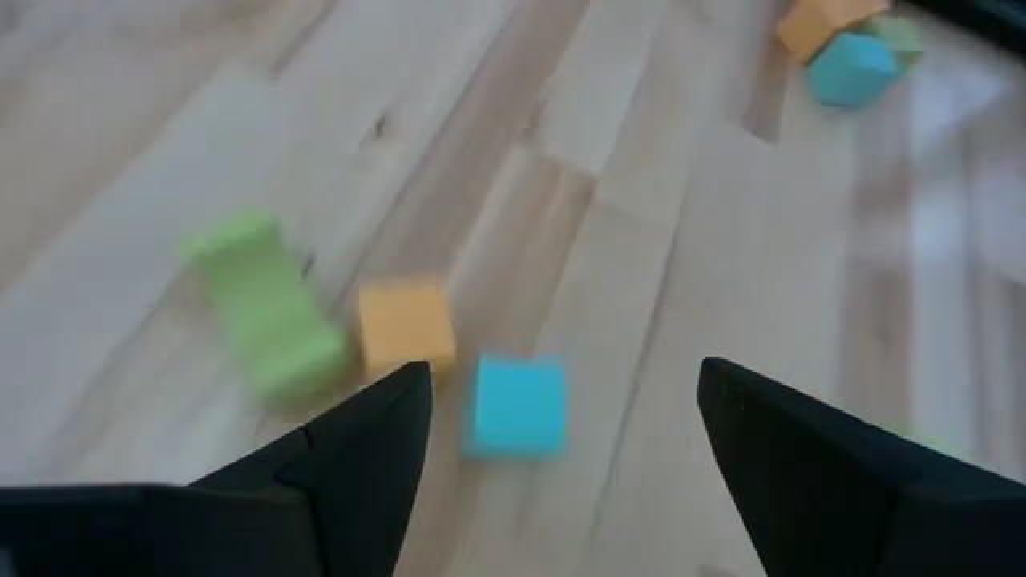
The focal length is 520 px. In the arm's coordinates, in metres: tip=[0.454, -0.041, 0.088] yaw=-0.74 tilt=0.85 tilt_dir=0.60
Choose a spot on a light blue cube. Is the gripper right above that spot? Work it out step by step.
Light blue cube: at (517, 406)
Going straight down, the gripper lands at: (504, 440)
Gap right in the image ≈ 0.003 m
Gap up in the image ≈ 0.011 m
Image right, in the arm's axes = (cos(yaw), sin(yaw)) = (cos(-0.74), sin(-0.74)) = (0.738, -0.674)
Image up, in the arm's axes = (-sin(yaw), cos(yaw)) = (0.674, 0.738)
Move = gap right * image right + gap up * image up = 0.003 * (0.738, -0.674) + 0.011 * (0.674, 0.738) = (0.010, 0.006) m
Goal = tip + move = (0.454, -0.041) + (0.010, 0.006) = (0.464, -0.035) m
Length of the move = sqrt(0.010^2 + 0.006^2) = 0.012 m
Lined up (within 0.02 m)? 0.012 < 0.02, so yes
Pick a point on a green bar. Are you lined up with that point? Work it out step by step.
Green bar: at (263, 308)
Going straight down, the gripper lands at: (504, 440)
Gap right in the image ≈ -0.082 m
Gap up in the image ≈ 0.044 m
Image right, in the arm's axes = (cos(yaw), sin(yaw)) = (cos(-0.74), sin(-0.74)) = (0.738, -0.674)
Image up, in the arm's axes = (-sin(yaw), cos(yaw)) = (0.674, 0.738)
Move = gap right * image right + gap up * image up = -0.082 * (0.738, -0.674) + 0.044 * (0.674, 0.738) = (-0.031, 0.088) m
Goal = tip + move = (0.454, -0.041) + (-0.031, 0.088) = (0.423, 0.047) m
Length of the move = sqrt((-0.031)^2 + 0.088^2) = 0.093 m
Lined up (within 0.02 m)? 0.093 >= 0.02, so no
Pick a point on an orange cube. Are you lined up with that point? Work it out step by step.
Orange cube: at (406, 326)
Going straight down, the gripper lands at: (504, 440)
Gap right in the image ≈ -0.035 m
Gap up in the image ≈ 0.035 m
Image right, in the arm's axes = (cos(yaw), sin(yaw)) = (cos(-0.74), sin(-0.74)) = (0.738, -0.674)
Image up, in the arm's axes = (-sin(yaw), cos(yaw)) = (0.674, 0.738)
Move = gap right * image right + gap up * image up = -0.035 * (0.738, -0.674) + 0.035 * (0.674, 0.738) = (-0.002, 0.049) m
Goal = tip + move = (0.454, -0.041) + (-0.002, 0.049) = (0.452, 0.008) m
Length of the move = sqrt((-0.002)^2 + 0.049^2) = 0.049 m
Lined up (within 0.02 m)? 0.049 >= 0.02, so no
